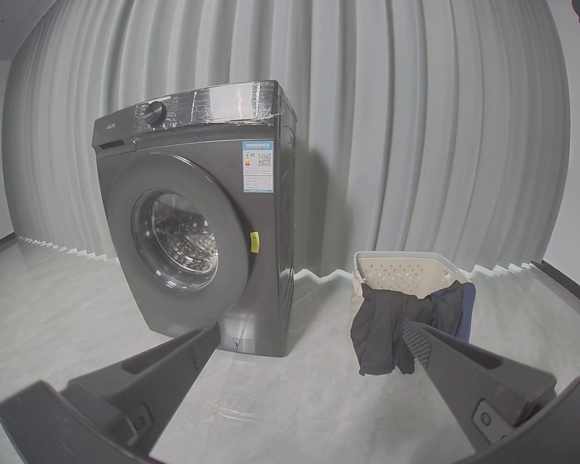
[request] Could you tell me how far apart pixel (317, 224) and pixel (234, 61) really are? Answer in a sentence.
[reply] Taking depth into account, pixel (317, 224) and pixel (234, 61) are 93.6 cm apart.
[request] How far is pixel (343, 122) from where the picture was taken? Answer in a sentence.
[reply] From the viewpoint of this photo, pixel (343, 122) is 81.7 cm away.
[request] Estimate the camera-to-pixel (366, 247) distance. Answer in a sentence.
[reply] The depth of pixel (366, 247) is 101.3 cm.
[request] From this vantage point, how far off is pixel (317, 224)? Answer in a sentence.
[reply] From where the picture was taken, pixel (317, 224) is about 101.6 cm away.
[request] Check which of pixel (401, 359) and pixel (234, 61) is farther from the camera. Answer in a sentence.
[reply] Looking at pixel (401, 359) and pixel (234, 61), the one further back is pixel (234, 61).
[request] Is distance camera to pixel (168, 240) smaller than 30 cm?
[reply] No.
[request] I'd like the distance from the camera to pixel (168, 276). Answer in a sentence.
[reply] Relative to the camera, pixel (168, 276) sits at a depth of 56.8 cm.
